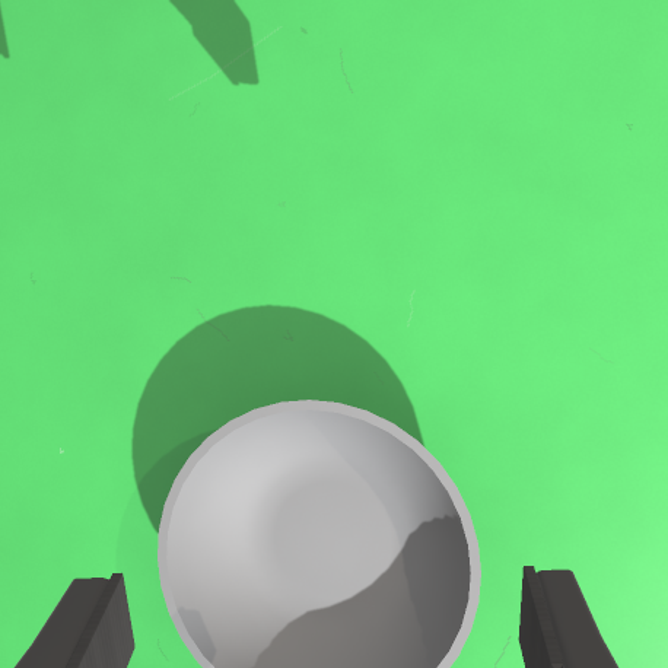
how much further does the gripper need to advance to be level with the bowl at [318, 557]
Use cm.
About 11.0 centimeters, forward only.
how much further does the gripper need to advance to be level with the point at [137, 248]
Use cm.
About 15.6 centimeters, forward only.
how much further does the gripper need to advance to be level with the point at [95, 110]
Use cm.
About 17.2 centimeters, forward only.
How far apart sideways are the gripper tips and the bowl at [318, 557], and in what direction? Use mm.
Just about 11 millimeters left.
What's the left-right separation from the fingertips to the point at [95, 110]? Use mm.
Looks like 86 millimeters left.
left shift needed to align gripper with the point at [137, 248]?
yep
